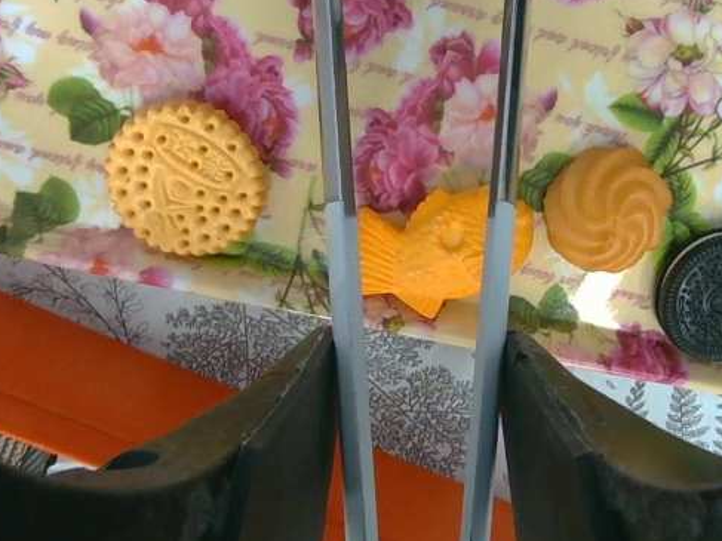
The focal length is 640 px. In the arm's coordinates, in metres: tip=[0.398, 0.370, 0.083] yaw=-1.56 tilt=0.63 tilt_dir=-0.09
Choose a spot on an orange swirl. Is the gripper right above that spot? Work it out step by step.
Orange swirl: pixel (607, 206)
Spot straight below the gripper: (409, 272)
Gap right in the image ≈ 0.062 m
Gap up in the image ≈ 0.020 m
Image right, in the arm's axes = (cos(yaw), sin(yaw)) = (cos(-1.56), sin(-1.56)) = (0.011, -1.000)
Image up, in the arm's axes = (-sin(yaw), cos(yaw)) = (1.000, 0.011)
Move = gap right × image right + gap up × image up = 0.062 × (0.011, -1.000) + 0.020 × (1.000, 0.011) = (0.021, -0.062) m
Target = tip + move = (0.398, 0.370) + (0.021, -0.062) = (0.419, 0.308) m
Distance to move = √(0.021² + (-0.062)²) = 0.065 m
Lined up (within 0.02 m)? 0.065 ≥ 0.02, so no
